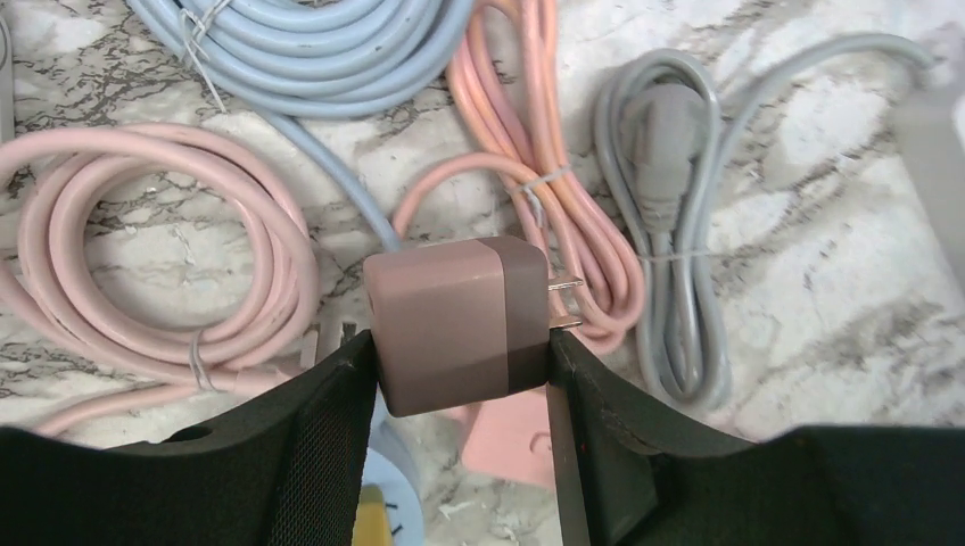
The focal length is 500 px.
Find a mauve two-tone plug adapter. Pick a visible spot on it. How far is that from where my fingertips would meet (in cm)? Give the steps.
Where the fingertips would meet: at (463, 340), depth ≈ 14.9 cm
Mauve two-tone plug adapter: at (455, 319), depth ≈ 12.9 cm
Ahead = object depth − fingertip depth = 12.9 − 14.9 = -2.0 cm
Right of the fingertips ≈ -0.1 cm
Down from the fingertips ≈ -0.8 cm
Total distance = √(ahead² + right² + down²) = √((-2.0)² + (-0.1)² + (-0.8)²) = 2.2 cm
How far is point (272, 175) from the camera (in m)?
0.18
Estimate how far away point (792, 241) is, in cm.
26.5
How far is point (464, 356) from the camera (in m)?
0.13
